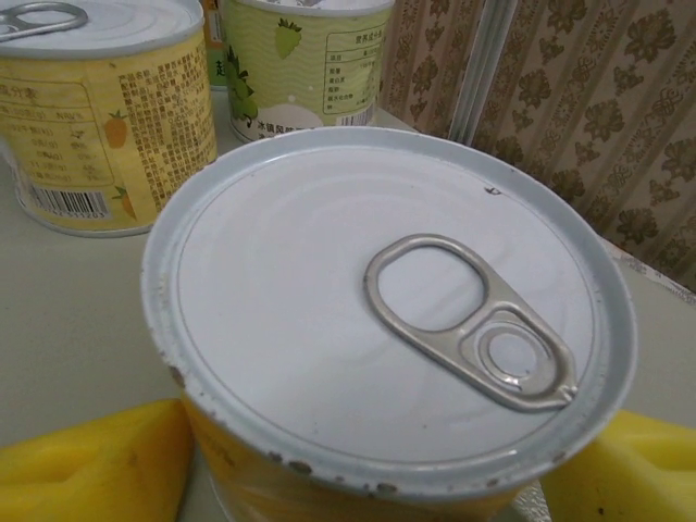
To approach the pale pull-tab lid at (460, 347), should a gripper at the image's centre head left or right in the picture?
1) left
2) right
2
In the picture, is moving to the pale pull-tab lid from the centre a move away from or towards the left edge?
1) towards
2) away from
2
